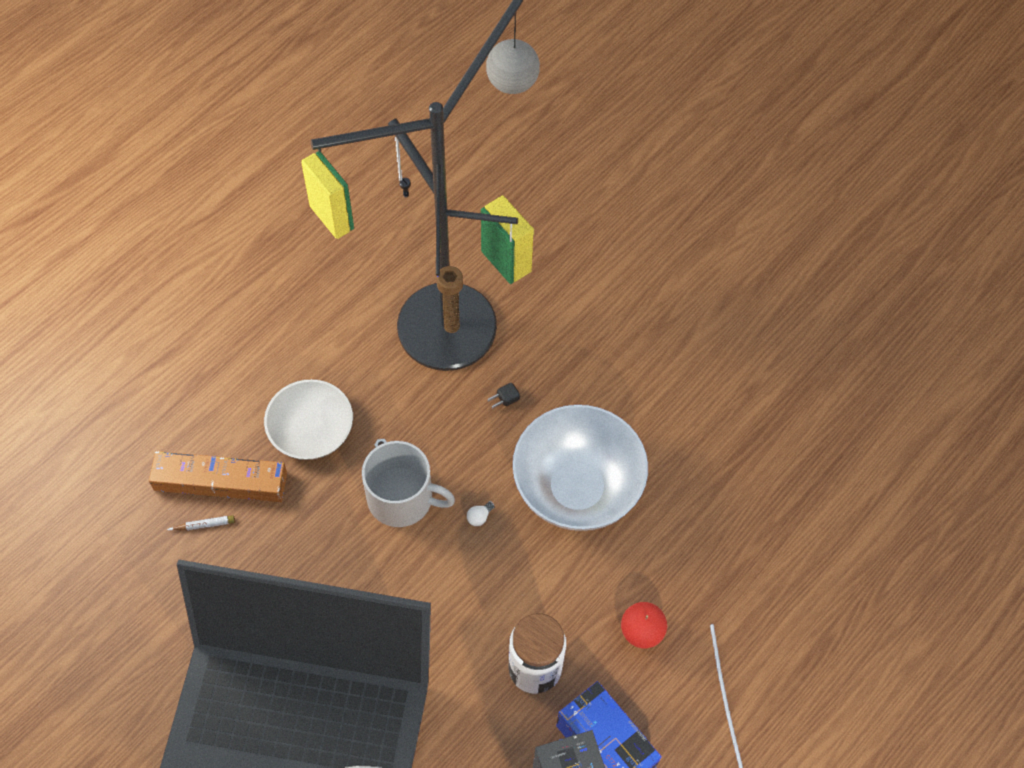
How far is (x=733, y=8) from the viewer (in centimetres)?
234.5

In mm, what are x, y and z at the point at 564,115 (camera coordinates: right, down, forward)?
(84, -431, 2236)

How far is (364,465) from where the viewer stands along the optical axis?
6.091ft

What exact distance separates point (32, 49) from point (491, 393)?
3.219 feet

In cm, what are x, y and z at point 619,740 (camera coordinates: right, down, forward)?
(13.2, 43.8, 170.8)

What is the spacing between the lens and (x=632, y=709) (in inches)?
70.85

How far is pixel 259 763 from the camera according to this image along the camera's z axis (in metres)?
1.75

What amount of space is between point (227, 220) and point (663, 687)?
3.150ft

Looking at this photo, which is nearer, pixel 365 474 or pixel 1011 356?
pixel 365 474

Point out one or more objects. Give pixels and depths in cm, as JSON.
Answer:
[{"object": "bowl", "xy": [580, 467], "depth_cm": 195.0}, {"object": "pen", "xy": [205, 523], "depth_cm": 189.6}]

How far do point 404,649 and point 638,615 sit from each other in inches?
12.08

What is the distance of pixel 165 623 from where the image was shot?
184.2 cm

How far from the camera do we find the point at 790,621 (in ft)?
6.09

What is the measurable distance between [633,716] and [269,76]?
1.18 meters

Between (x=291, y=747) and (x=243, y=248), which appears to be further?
(x=243, y=248)

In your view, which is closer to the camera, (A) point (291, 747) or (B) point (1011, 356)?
(A) point (291, 747)

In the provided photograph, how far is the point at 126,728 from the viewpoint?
1778 millimetres

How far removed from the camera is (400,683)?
5.899ft
